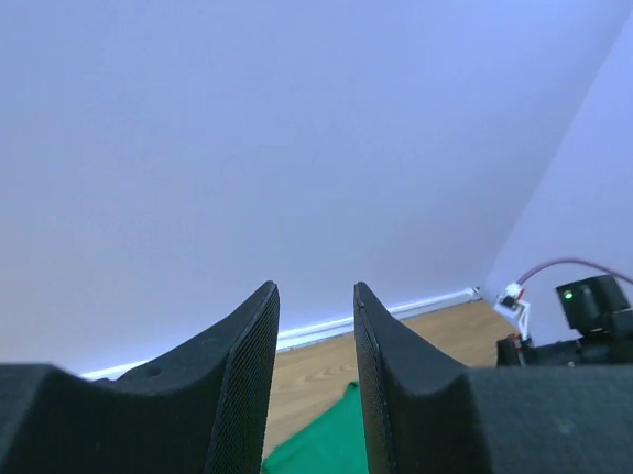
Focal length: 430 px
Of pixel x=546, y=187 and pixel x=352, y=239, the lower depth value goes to pixel x=352, y=239.
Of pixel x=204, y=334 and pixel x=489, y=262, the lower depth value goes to pixel x=204, y=334.
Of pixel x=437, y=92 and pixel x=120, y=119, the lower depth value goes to pixel x=120, y=119.
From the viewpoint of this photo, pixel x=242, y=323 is 10.6 centimetres away.
